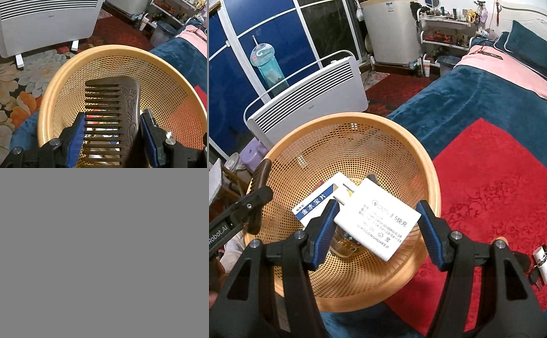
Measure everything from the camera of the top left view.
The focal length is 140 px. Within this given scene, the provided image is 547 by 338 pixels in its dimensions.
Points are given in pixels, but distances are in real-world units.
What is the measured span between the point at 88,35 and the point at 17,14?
605 millimetres

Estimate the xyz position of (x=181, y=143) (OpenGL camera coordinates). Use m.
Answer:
(0.148, -0.116, -0.212)

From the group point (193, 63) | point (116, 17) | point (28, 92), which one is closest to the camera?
point (193, 63)

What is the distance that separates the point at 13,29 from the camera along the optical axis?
0.623 meters

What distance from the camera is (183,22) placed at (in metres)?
1.247

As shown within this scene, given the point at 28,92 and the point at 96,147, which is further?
the point at 28,92

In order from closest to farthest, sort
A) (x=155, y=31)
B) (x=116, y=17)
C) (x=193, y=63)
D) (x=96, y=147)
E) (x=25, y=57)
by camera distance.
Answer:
(x=96, y=147) → (x=193, y=63) → (x=25, y=57) → (x=155, y=31) → (x=116, y=17)

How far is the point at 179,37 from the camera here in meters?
0.768

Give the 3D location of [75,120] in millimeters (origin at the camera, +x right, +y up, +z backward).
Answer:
(-22, -28, -99)

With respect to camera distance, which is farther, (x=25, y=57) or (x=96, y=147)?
(x=25, y=57)

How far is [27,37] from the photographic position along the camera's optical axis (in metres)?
0.736

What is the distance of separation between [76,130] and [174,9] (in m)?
1.738

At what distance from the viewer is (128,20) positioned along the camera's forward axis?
1574 mm

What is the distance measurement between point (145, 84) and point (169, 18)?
1.597 m

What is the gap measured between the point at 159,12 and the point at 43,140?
1.892 metres

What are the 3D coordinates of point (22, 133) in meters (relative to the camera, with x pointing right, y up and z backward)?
(-0.176, -0.106, -0.242)

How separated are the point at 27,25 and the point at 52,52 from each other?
0.321 m

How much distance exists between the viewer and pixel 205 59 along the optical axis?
675 mm

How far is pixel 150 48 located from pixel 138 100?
4.704ft

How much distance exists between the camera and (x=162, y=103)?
0.867 feet

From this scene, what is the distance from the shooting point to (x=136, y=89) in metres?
0.117

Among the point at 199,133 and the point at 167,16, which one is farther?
the point at 167,16

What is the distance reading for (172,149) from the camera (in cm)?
6.3
